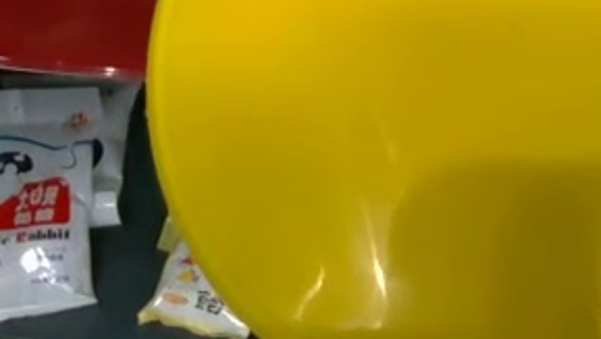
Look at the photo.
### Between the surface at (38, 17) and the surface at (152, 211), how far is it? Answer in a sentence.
From the surface at (152, 211) to the surface at (38, 17) it is 45 centimetres.

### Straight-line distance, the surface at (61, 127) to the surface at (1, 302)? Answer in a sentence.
The Euclidean distance from the surface at (61, 127) to the surface at (1, 302) measures 17 centimetres.

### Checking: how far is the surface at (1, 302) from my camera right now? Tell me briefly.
The surface at (1, 302) sits 63 centimetres from the camera.

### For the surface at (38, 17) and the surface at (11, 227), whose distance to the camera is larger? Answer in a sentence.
As for the surface at (38, 17) and the surface at (11, 227), the farther away is the surface at (11, 227).

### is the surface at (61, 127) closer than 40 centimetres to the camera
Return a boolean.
False

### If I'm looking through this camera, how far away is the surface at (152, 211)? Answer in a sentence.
Relative to the camera, the surface at (152, 211) sits at a depth of 69 centimetres.

